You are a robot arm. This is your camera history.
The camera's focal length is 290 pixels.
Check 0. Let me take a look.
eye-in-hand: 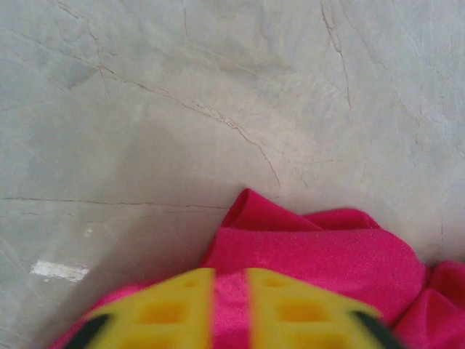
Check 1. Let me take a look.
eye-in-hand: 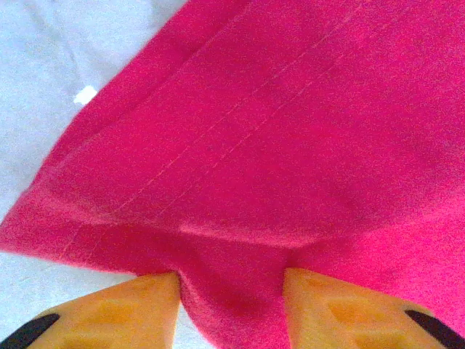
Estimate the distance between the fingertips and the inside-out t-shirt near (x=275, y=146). 4.9 cm
